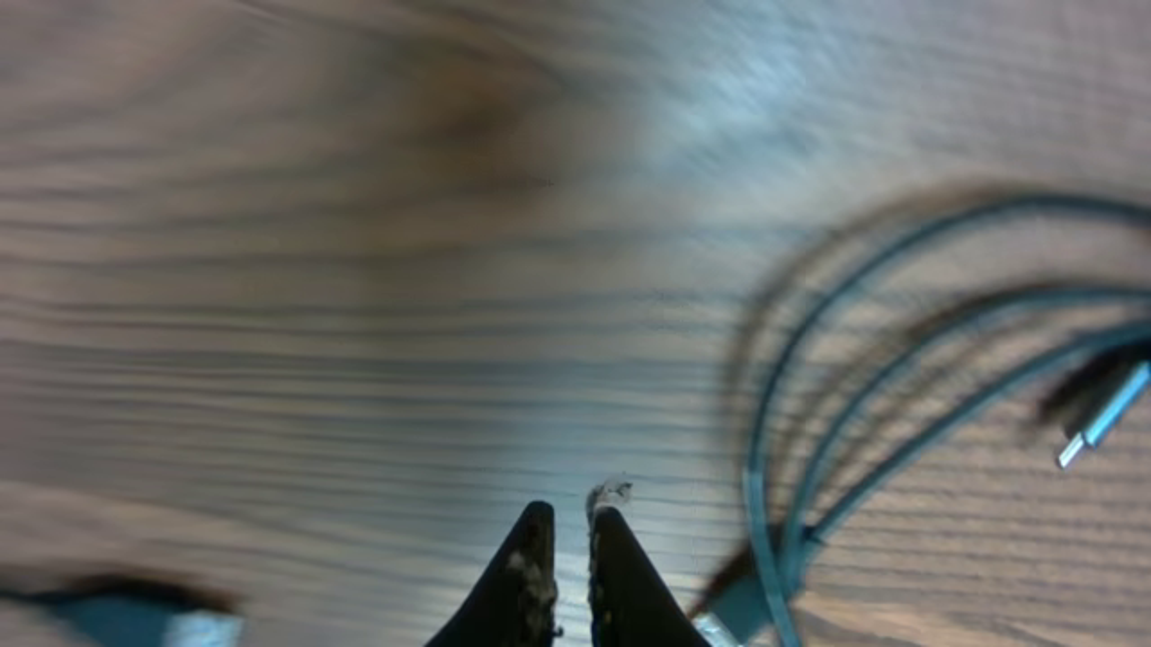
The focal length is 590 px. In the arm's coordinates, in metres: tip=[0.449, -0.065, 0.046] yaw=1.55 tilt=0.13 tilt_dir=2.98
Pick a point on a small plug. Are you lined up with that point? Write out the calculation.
Small plug: pixel (1121, 389)
Going straight down, the gripper lands at: (570, 396)
Gap right in the picture ≈ 0.134 m
Gap up in the picture ≈ 0.004 m
Picture right, in the arm's axes = (cos(yaw), sin(yaw)) = (cos(1.55), sin(1.55)) = (0.021, 1.000)
Picture up, in the arm's axes = (-sin(yaw), cos(yaw)) = (-1.000, 0.021)
Move = gap right × picture right + gap up × picture up = 0.134 × (0.021, 1.000) + 0.004 × (-1.000, 0.021) = (-0.001, 0.134) m
New position = tip + move = (0.449, -0.065) + (-0.001, 0.134) = (0.448, 0.069) m
Length of the move = √((-0.001)² + 0.134²) = 0.134 m
Lined up (within 0.02 m)? 0.134 ≥ 0.02, so no
